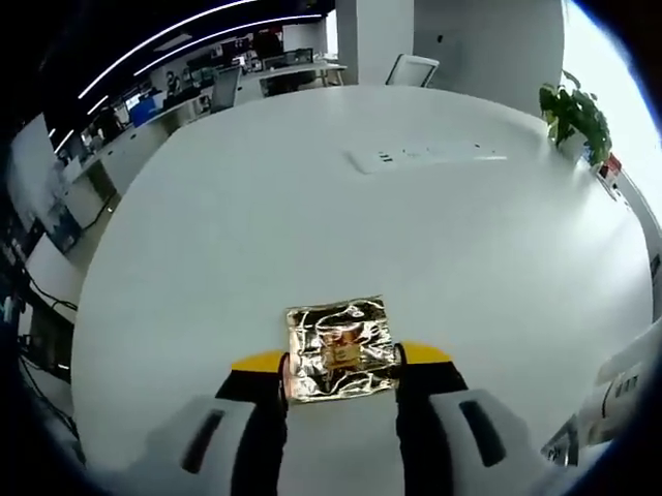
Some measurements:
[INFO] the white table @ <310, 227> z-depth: 7.5 inches
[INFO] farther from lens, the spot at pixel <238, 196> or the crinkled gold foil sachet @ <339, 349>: The spot at pixel <238, 196>
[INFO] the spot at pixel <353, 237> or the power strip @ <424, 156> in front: The spot at pixel <353, 237>
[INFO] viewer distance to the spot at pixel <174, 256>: 7.0 inches
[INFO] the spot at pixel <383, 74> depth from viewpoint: 74.9 inches
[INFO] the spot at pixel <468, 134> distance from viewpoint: 13.2 inches
